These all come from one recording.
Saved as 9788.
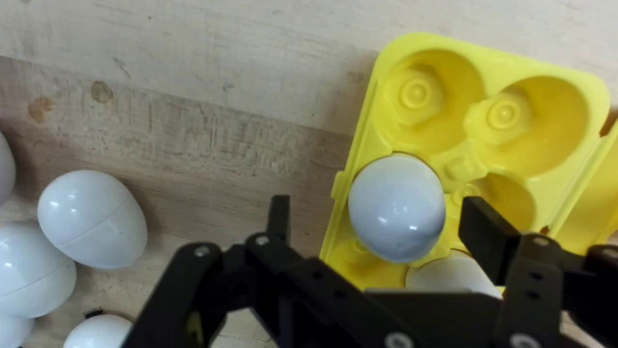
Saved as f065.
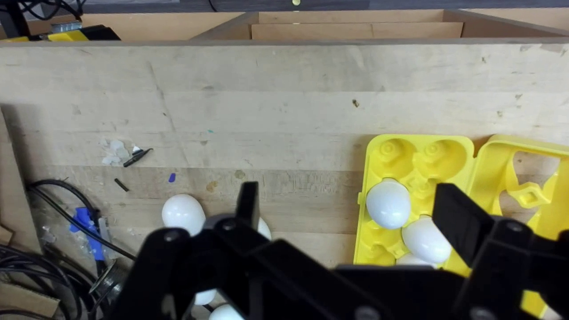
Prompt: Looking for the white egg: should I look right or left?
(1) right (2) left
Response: 1

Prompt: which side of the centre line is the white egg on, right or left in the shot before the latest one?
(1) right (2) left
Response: 2

